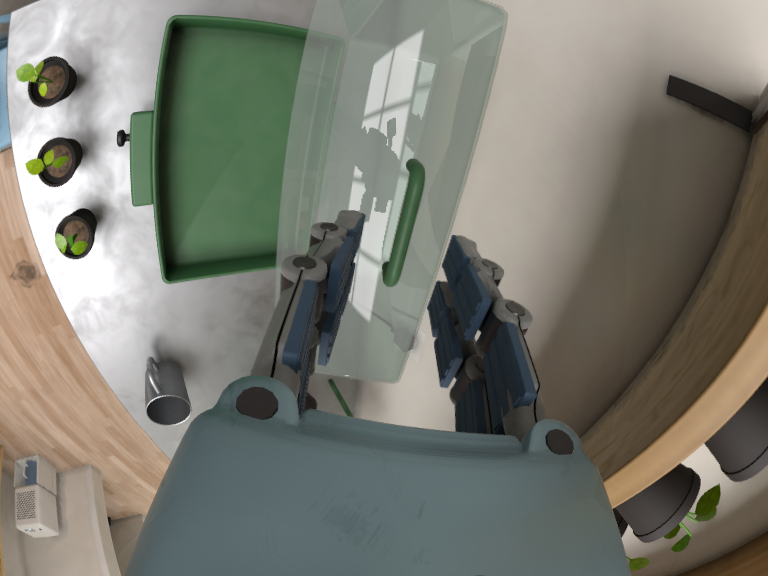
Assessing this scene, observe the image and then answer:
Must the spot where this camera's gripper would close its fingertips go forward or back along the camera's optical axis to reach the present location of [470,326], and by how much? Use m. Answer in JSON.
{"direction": "back", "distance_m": 0.039}

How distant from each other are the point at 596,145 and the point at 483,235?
0.619 ft

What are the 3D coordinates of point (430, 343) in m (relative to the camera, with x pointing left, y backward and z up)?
(-0.083, -0.542, -0.099)

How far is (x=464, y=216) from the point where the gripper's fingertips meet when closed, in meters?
0.292

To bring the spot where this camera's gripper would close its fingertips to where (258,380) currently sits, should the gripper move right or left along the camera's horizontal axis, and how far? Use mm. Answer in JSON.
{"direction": "left", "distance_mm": 31}

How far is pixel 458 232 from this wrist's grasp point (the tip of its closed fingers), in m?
0.300

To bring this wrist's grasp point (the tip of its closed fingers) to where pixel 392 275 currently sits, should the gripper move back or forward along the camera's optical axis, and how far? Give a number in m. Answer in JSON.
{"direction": "forward", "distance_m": 0.055}

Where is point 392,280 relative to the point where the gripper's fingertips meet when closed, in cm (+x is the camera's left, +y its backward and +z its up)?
(0.1, -5.7, 0.2)

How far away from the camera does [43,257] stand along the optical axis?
25.0 centimetres

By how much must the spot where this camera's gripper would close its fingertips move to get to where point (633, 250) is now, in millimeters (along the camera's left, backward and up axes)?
(-234, -80, 33)

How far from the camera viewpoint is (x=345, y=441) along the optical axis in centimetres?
4.7

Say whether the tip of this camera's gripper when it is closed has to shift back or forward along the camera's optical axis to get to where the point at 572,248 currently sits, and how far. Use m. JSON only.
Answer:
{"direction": "forward", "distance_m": 0.138}

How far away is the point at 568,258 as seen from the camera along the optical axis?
0.964 feet

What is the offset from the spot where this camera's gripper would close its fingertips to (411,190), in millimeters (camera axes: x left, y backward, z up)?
(-9, -26, 55)

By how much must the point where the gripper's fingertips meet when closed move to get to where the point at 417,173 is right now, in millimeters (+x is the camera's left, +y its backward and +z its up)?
(-13, -25, 65)

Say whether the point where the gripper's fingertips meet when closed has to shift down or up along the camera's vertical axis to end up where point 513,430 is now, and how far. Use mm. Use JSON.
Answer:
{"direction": "down", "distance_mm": 38}

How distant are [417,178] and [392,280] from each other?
69 mm

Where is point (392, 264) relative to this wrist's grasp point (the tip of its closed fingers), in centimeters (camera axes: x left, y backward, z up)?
(0.1, -5.1, 1.2)

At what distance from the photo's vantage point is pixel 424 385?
1.943 ft
